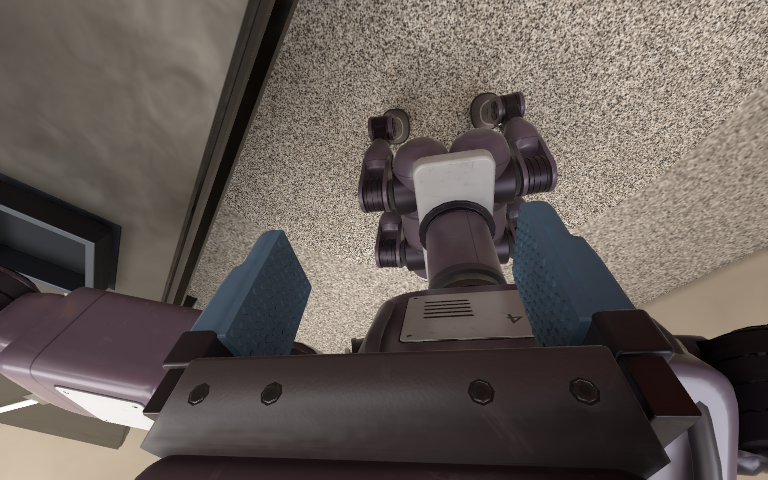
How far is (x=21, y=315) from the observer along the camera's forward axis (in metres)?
0.321

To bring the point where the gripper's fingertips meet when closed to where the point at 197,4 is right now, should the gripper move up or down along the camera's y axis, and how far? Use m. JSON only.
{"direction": "up", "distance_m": 0.250}

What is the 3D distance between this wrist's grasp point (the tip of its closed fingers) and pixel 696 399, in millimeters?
265

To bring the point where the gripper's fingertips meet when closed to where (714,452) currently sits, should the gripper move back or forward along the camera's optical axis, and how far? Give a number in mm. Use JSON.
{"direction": "forward", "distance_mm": 82}

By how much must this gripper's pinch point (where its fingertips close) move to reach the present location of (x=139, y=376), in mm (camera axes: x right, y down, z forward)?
(-245, 128, 159)

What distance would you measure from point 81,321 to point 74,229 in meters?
0.264

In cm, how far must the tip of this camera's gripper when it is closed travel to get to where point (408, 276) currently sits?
166.6

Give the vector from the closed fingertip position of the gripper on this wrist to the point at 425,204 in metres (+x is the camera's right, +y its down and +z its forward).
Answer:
(0.096, -0.093, 0.613)

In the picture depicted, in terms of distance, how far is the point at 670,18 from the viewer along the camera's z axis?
94.0cm

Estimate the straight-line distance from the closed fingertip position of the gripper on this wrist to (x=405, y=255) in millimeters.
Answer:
791

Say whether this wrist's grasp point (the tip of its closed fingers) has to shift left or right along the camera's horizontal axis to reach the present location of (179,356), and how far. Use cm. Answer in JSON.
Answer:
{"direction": "left", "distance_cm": 6.4}

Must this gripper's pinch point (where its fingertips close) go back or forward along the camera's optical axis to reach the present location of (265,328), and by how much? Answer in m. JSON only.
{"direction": "back", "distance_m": 0.023}

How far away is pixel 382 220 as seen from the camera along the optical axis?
1005 millimetres

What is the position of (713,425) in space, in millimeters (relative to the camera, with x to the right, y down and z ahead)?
(243, 137, 221)

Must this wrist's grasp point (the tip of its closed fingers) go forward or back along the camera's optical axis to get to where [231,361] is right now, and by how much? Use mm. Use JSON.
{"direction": "back", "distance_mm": 59}

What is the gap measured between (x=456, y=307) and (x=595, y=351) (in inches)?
12.49

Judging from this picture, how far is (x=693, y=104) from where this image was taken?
42.86 inches

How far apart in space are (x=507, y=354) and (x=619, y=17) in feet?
4.445

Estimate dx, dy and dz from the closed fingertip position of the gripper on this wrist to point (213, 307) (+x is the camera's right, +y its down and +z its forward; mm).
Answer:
(-62, 17, -34)

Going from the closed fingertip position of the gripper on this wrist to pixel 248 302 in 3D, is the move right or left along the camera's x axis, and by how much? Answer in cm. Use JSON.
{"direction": "left", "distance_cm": 5.3}
